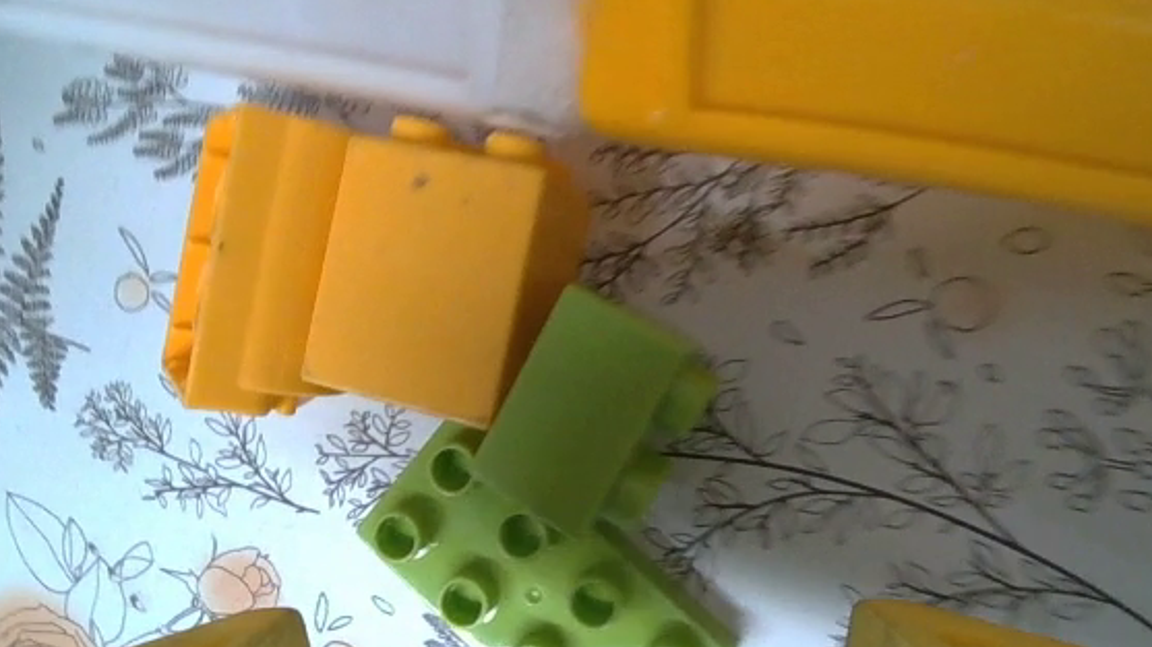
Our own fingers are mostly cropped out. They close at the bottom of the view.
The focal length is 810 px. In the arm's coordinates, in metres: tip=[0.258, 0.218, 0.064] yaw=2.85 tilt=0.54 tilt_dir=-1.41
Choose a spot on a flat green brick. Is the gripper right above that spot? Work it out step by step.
Flat green brick: at (542, 583)
Going straight down, the gripper lands at: (639, 561)
Offset right in the image ≈ -0.016 m
Offset up in the image ≈ -0.004 m
Image right, in the arm's axes = (cos(yaw), sin(yaw)) = (cos(2.85), sin(2.85)) = (-0.958, 0.287)
Image up, in the arm's axes = (-sin(yaw), cos(yaw)) = (-0.287, -0.958)
Move = offset right × image right + offset up × image up = -0.016 × (-0.958, 0.287) + (-0.004) × (-0.287, -0.958) = (0.016, -0.001) m
Goal = tip + move = (0.258, 0.218) + (0.016, -0.001) = (0.274, 0.217) m
Length of the move = √(0.016² + (-0.001)²) = 0.016 m
Lined up (within 0.02 m)? 0.016 < 0.02, so yes
